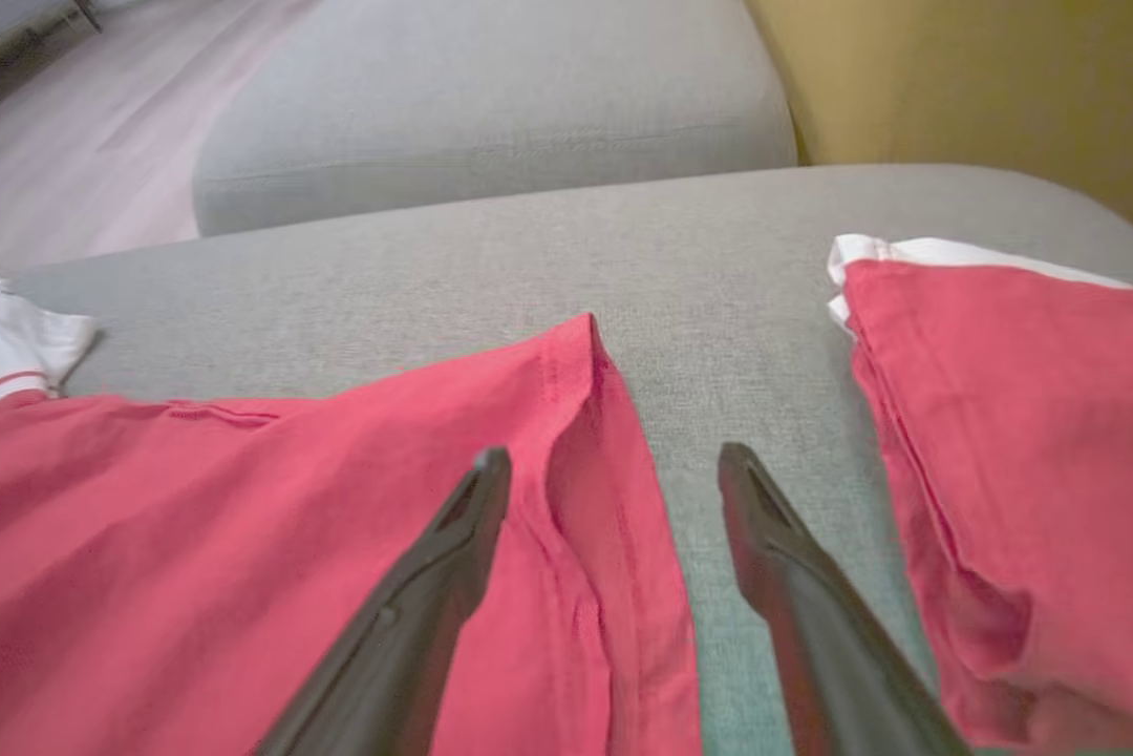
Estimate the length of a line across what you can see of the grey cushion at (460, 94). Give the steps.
Physical span ≈ 50.2 cm
Edge pixels: (216, 123), (767, 58)
Apparent span = √((767 - 216)² + (123 - 58)²) = 555 px
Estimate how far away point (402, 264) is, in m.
0.262
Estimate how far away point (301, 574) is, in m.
0.156
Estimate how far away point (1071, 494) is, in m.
0.123
